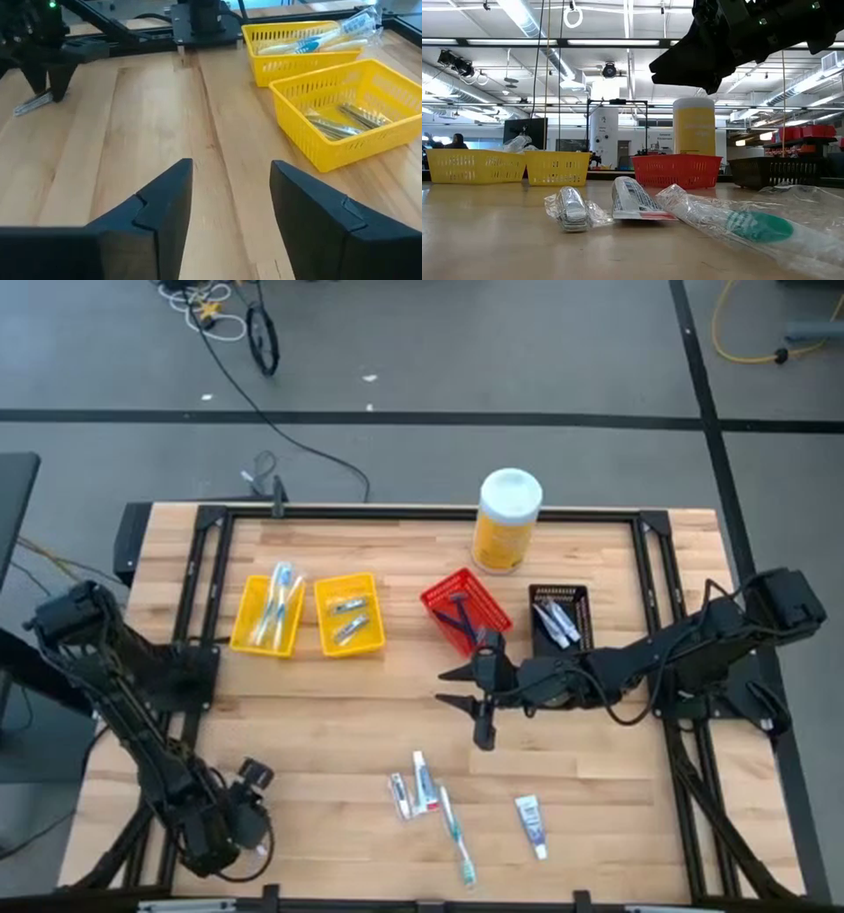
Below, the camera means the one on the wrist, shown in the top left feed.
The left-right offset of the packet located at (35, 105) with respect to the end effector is 25.9 cm left.
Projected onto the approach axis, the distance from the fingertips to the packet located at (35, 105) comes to 29.8 cm.
